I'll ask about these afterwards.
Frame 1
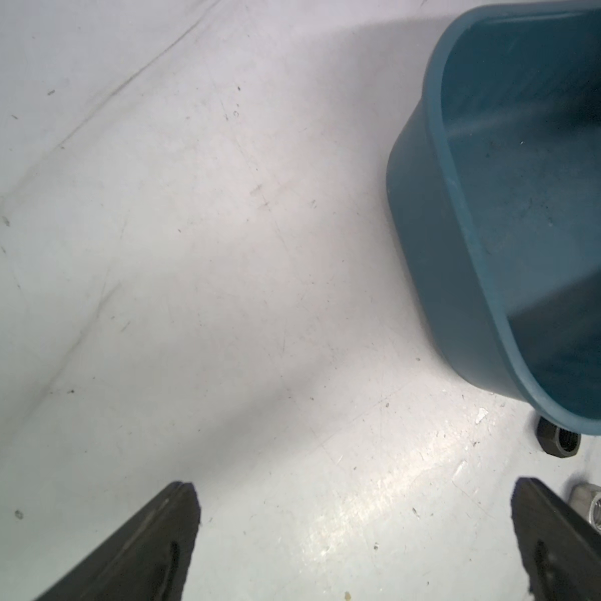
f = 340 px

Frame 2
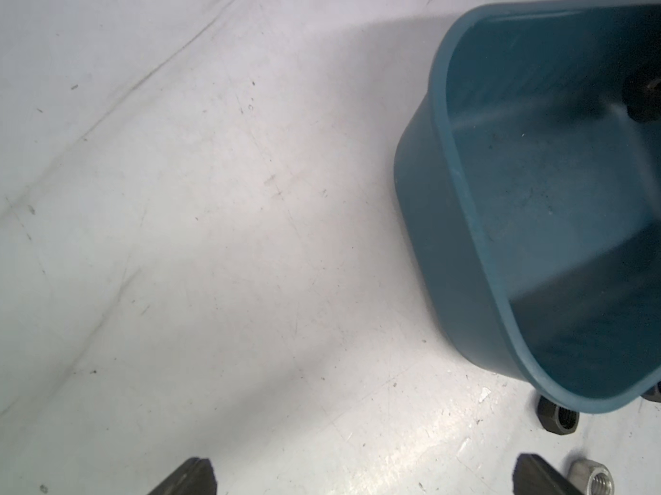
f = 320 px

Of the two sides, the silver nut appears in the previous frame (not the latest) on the right.
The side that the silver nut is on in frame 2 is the right.
